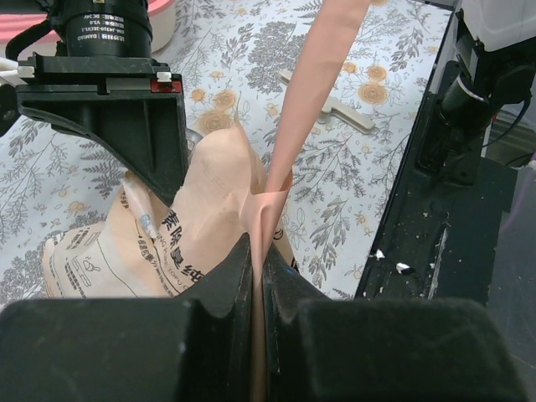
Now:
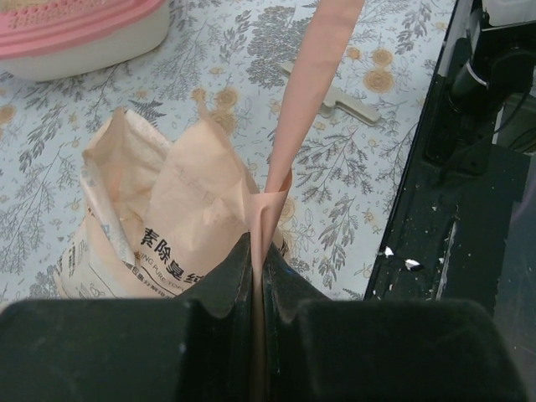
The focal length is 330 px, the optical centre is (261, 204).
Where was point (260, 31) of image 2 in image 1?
[261, 42]
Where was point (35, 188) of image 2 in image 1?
[23, 173]
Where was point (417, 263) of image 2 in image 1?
[408, 267]
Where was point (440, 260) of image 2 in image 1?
[431, 265]
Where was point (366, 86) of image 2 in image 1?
[361, 97]
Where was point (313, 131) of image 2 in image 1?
[310, 134]
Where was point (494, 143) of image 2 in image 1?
[483, 156]
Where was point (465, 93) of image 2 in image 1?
[455, 107]
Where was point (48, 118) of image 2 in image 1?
hidden
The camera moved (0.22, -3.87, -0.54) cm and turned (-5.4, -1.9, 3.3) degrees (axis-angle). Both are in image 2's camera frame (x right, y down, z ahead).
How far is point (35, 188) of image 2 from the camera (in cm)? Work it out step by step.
Same point in image 1: (23, 173)
Lens distortion: small
With the camera's turn undone = (23, 173) rotated by (5.4, 1.9, -3.3) degrees = (34, 156)
Disparity in y = 156 - 188 = -32 px
Pixels from centre = 156 - 204 = -48 px
Depth = (focal length · move down - pixels from centre · move ahead) / disparity = (330 · (-3.87) - (-48) · (-0.54)) / (-32) = (-1277.1 - 25.92) / (-32) = -1303.02 / (-32) = 40.7 cm
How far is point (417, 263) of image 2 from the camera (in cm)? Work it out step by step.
Same point in image 1: (408, 267)
Lens distortion: small
With the camera's turn undone = (408, 267) rotated by (5.4, 1.9, -3.3) degrees = (422, 227)
Disparity in y = 227 - 263 = -36 px
Pixels from centre = 227 - 204 = 23 px
Depth = (focal length · move down - pixels from centre · move ahead) / disparity = (330 · (-3.87) - 23 · (-0.54)) / (-36) = (-1277.1 - (-12.42)) / (-36) = -1264.68 / (-36) = 35.1 cm
